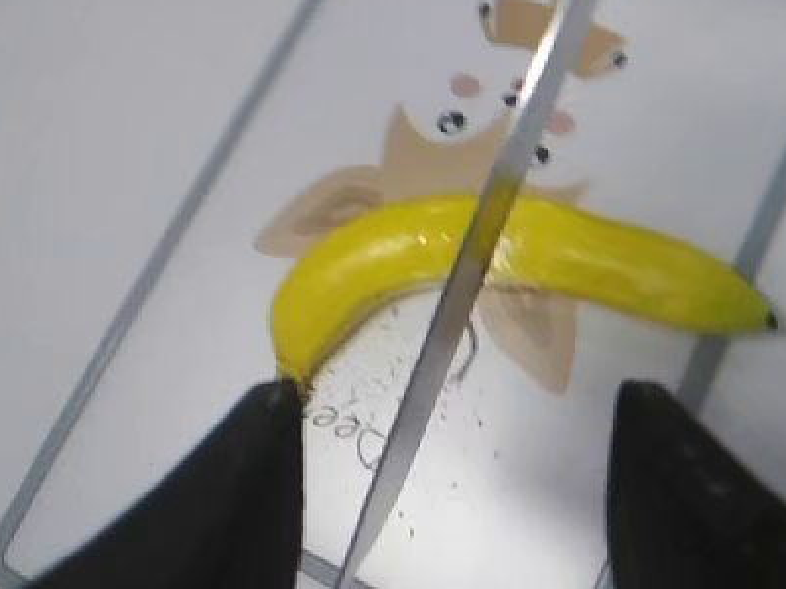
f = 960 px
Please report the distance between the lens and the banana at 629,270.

about 14.0 inches

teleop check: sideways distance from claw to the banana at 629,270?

right: 2.6 inches

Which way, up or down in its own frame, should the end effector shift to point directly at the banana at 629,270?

down

